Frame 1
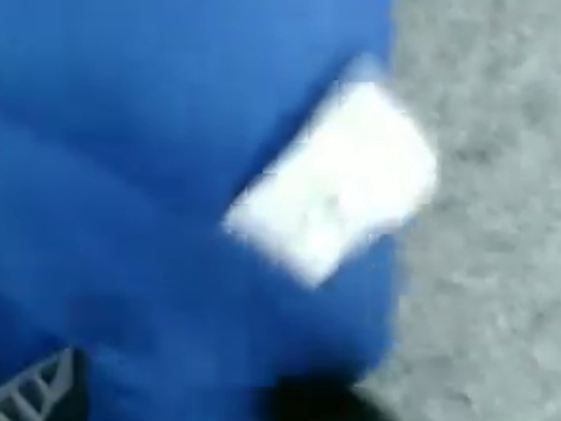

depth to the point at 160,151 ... 13 cm
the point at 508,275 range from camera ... 15 cm
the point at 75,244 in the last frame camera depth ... 13 cm
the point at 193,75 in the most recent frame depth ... 13 cm
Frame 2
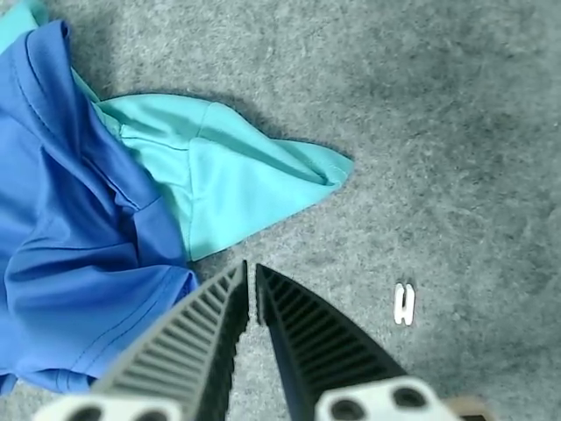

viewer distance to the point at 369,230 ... 22 cm
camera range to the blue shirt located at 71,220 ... 19 cm
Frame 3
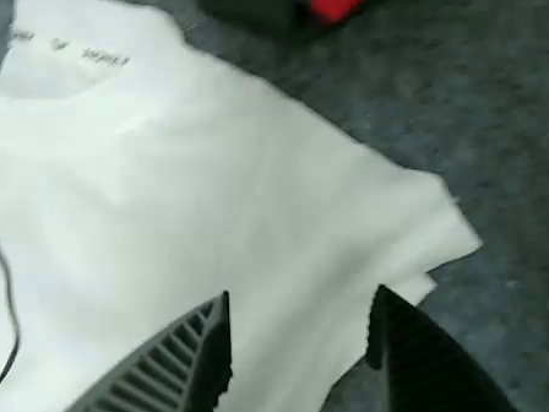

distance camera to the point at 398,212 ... 21 cm
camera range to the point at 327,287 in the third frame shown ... 21 cm
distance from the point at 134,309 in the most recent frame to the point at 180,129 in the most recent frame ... 8 cm
